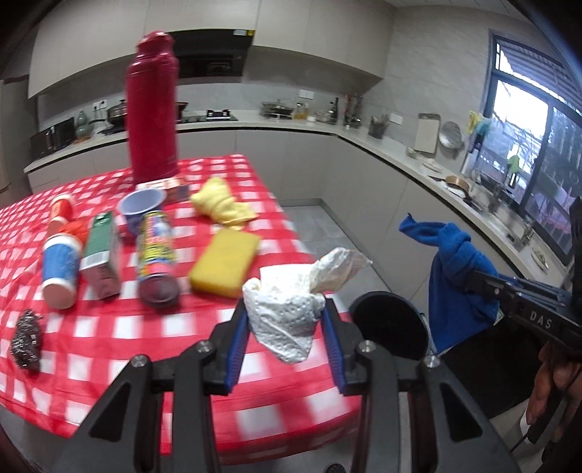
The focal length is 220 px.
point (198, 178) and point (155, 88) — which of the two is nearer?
point (155, 88)

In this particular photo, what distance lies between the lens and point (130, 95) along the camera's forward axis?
305 millimetres

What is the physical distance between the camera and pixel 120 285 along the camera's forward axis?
223 mm

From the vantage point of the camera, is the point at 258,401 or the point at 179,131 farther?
the point at 179,131

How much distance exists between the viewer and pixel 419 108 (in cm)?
139.7

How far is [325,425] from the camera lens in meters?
0.15

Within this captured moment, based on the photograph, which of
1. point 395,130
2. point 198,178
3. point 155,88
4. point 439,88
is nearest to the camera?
point 155,88

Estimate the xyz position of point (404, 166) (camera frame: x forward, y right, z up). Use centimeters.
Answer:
(116.2, 74.0, 50.8)

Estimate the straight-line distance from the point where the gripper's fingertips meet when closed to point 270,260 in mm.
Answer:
175

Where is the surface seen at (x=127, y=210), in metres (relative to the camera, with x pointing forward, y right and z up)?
(0.295, -0.257, 0.062)

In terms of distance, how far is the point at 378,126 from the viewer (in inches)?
71.77

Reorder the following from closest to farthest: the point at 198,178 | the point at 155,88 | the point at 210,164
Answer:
the point at 155,88
the point at 198,178
the point at 210,164

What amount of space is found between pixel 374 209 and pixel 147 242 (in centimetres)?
155.0

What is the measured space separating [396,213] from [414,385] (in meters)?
1.46

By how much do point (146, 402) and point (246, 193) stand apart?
0.43m

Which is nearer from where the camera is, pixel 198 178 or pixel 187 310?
pixel 187 310

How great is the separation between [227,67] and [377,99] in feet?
5.09

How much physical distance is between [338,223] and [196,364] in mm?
2022

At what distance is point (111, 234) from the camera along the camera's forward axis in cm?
23.3

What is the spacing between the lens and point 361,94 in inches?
78.86

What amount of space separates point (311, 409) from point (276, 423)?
34 millimetres

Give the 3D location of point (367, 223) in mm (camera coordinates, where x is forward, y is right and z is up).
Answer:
(1610, 638, 190)

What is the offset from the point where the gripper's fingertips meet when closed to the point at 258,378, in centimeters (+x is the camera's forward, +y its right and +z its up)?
(4.8, -2.4, -8.5)

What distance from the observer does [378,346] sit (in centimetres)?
7.5

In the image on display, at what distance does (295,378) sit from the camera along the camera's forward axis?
18.3cm

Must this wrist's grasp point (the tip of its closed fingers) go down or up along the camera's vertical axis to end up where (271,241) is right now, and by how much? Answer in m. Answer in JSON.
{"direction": "up", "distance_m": 0.045}

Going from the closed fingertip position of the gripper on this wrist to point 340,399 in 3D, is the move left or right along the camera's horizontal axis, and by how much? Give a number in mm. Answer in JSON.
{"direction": "right", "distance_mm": 52}
